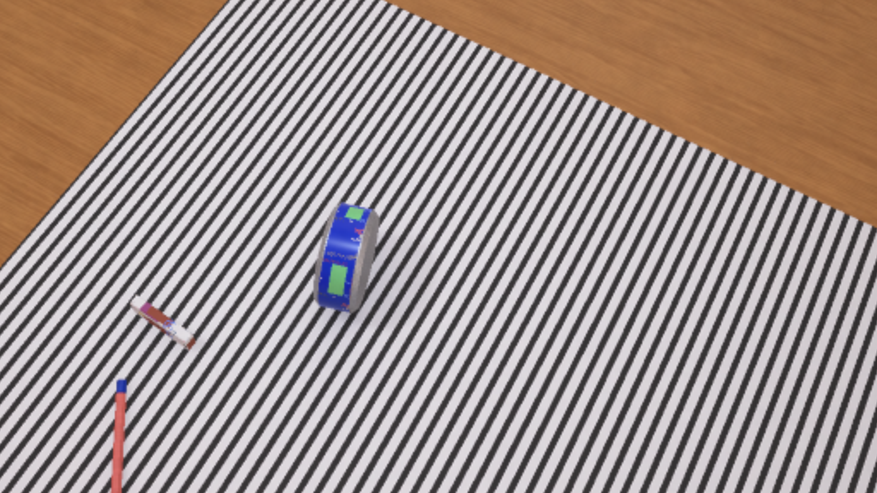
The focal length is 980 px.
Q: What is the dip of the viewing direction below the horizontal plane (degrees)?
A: Approximately 63°.
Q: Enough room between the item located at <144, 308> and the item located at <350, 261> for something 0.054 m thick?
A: Yes.
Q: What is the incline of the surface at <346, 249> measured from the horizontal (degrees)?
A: Approximately 16°.
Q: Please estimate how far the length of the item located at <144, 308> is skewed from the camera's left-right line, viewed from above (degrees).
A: Approximately 34°.
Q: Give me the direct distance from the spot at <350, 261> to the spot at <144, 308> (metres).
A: Approximately 0.177 m.
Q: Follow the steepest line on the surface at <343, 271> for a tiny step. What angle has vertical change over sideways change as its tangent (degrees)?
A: Approximately 40°.
